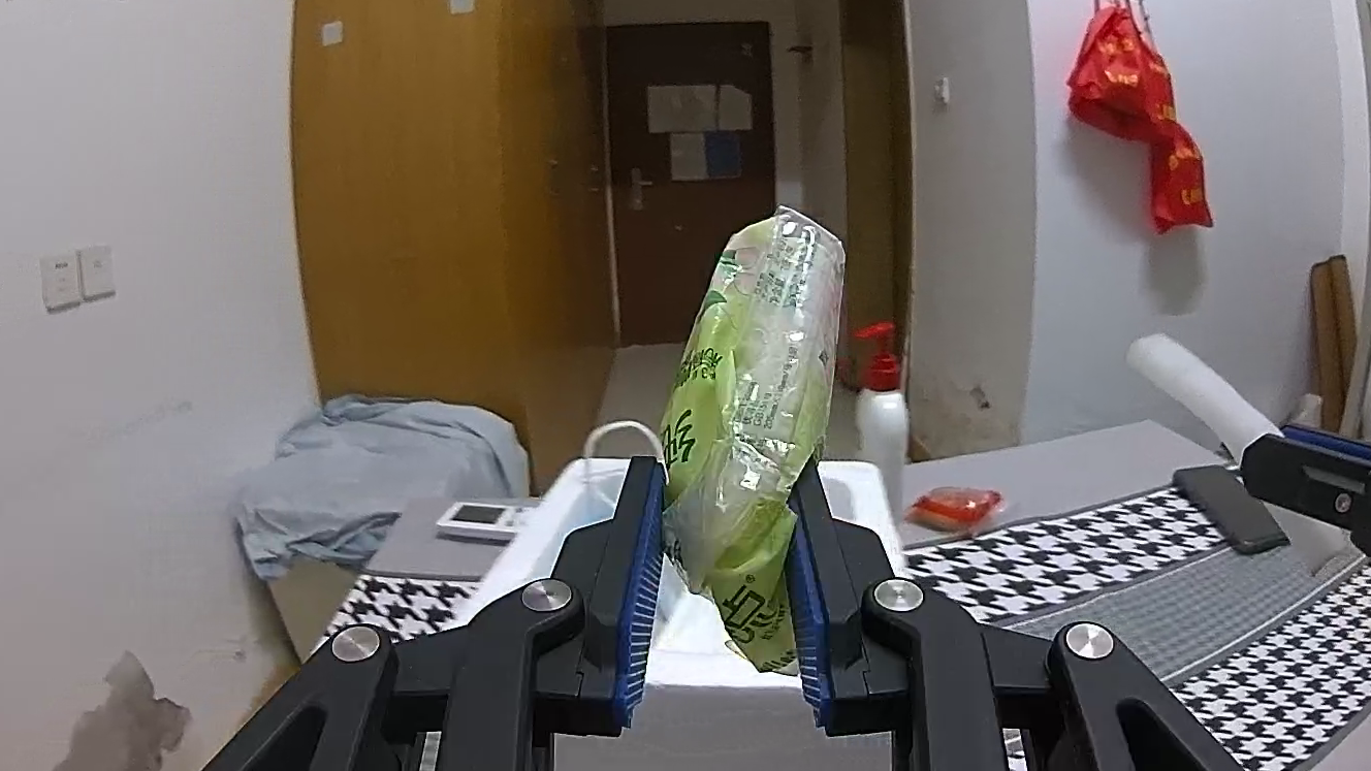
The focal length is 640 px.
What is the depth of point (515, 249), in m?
1.548
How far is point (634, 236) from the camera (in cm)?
400.4
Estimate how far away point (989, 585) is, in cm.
45.1
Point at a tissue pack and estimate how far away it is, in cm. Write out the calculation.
Position in the image: (750, 408)
Endpoints: (662, 425), (822, 446)
Apparent size = sqrt((822 - 662)^2 + (446 - 425)^2) = 161 px
Actual size ≈ 3.0 cm
Distance = focal length * actual size / apparent size = 640 * 3.0 / 161 = 11.9 cm
